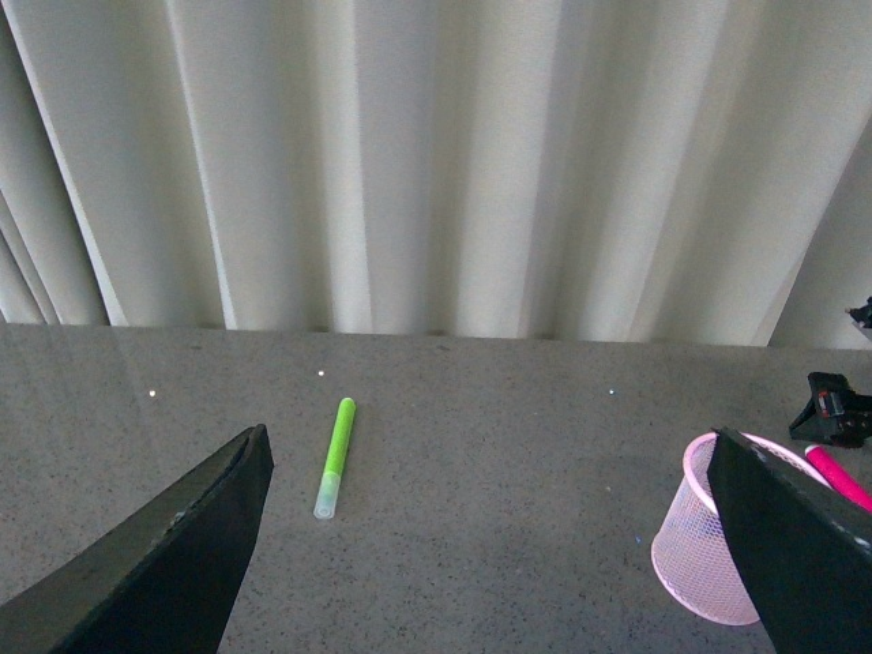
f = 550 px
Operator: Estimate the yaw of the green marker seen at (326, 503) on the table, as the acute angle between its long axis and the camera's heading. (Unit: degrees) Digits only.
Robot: 1
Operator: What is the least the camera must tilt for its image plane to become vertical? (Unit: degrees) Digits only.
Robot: 31
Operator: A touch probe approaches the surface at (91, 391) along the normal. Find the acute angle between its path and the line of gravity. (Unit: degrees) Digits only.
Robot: 0
